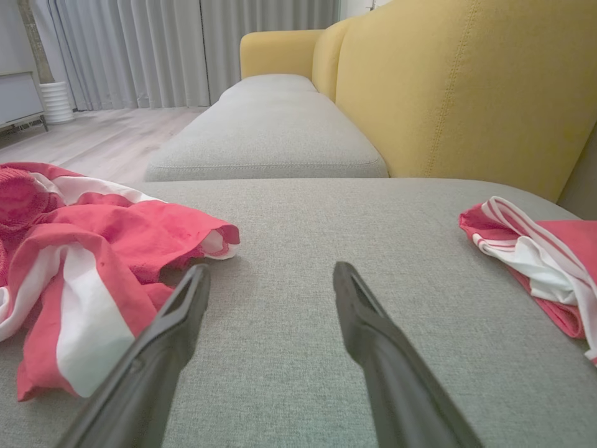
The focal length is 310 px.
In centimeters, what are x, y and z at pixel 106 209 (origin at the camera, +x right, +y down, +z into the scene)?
(-16.3, -1.3, 24.6)

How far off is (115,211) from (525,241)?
1.095ft

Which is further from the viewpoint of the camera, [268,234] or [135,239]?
[268,234]

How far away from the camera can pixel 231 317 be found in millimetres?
212

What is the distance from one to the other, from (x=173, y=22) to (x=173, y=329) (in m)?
4.101

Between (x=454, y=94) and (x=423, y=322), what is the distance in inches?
19.19

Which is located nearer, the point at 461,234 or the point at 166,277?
the point at 166,277

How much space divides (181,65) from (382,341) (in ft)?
13.424

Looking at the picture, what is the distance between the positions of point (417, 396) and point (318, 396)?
0.415 ft

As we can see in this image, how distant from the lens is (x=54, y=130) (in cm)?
264.8

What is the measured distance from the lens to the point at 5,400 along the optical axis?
0.153m

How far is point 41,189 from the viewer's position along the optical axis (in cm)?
27.8

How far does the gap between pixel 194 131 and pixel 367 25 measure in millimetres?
685

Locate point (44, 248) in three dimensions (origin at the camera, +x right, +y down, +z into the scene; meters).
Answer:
(-0.156, 0.014, 0.170)

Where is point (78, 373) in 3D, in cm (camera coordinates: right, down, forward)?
(-11.5, 7.8, 14.2)

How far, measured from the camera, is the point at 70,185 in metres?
0.308

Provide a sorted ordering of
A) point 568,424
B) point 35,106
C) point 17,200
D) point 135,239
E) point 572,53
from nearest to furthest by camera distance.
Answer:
point 568,424 → point 135,239 → point 17,200 → point 572,53 → point 35,106

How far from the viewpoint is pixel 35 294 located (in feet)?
0.554

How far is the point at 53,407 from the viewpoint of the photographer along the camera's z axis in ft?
0.501

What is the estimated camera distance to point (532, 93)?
557mm

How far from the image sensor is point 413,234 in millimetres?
319

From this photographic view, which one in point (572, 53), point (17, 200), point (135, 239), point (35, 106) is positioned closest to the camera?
point (135, 239)

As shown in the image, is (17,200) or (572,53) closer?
(17,200)
